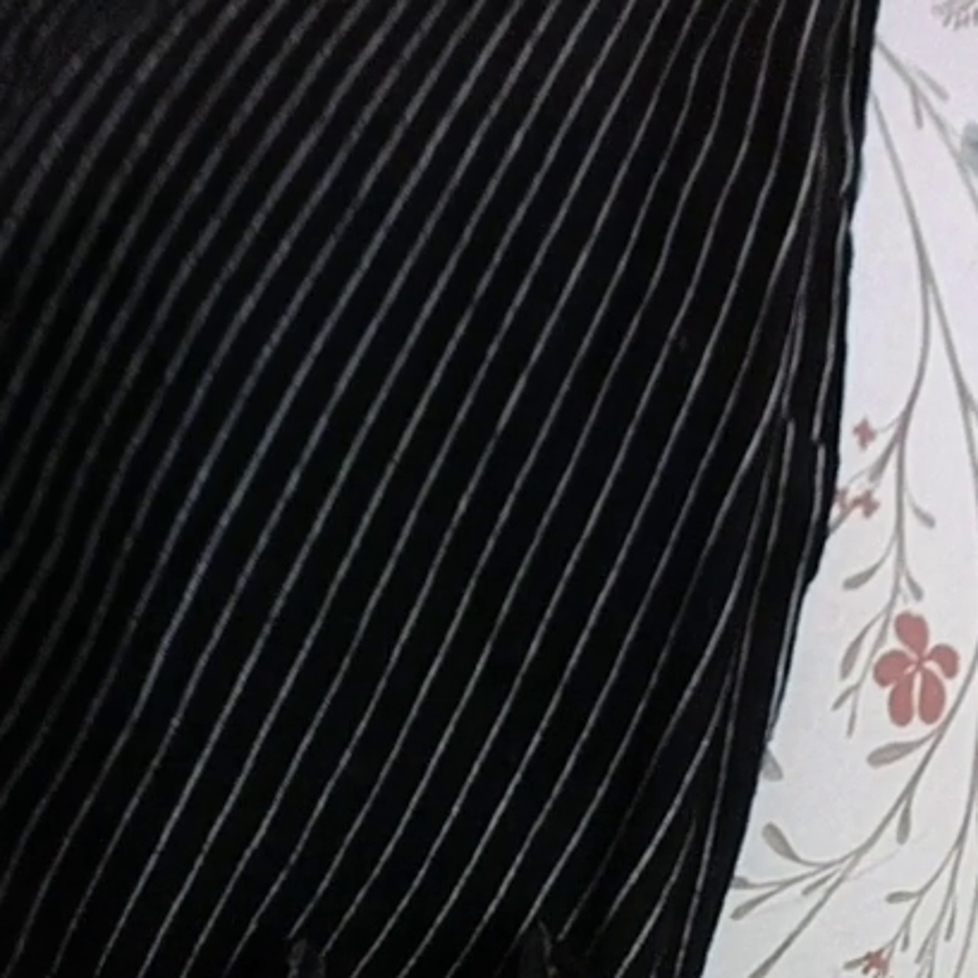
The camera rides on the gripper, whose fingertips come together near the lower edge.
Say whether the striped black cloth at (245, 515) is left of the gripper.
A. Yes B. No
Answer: A
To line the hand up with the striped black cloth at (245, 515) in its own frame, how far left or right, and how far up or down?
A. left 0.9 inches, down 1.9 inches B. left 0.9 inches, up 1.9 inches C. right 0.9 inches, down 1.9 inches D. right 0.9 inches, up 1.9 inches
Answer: B
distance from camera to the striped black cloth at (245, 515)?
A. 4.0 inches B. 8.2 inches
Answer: A
